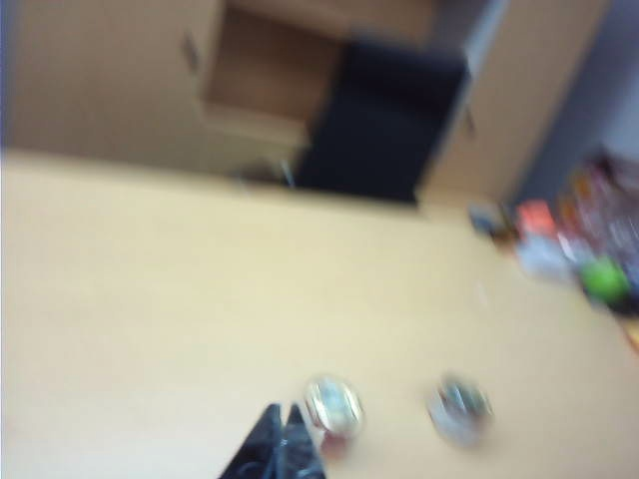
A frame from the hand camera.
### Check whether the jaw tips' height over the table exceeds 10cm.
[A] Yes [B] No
A

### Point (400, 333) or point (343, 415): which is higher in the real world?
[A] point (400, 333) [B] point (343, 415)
B

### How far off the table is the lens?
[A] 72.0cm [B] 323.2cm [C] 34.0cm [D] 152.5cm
C

